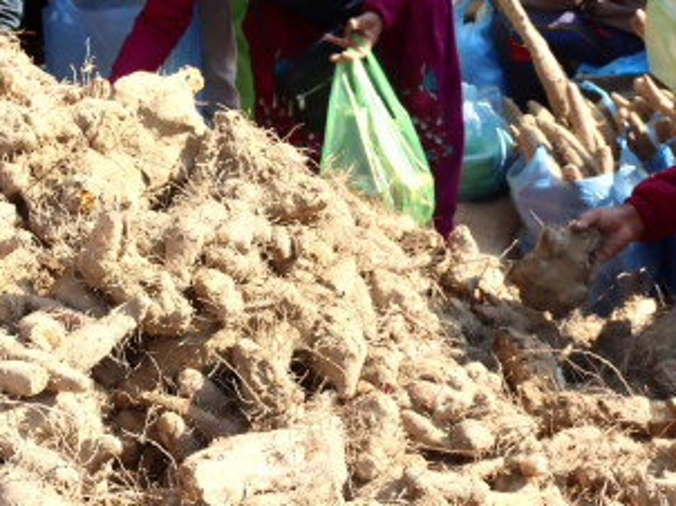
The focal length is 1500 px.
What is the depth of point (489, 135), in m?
4.922
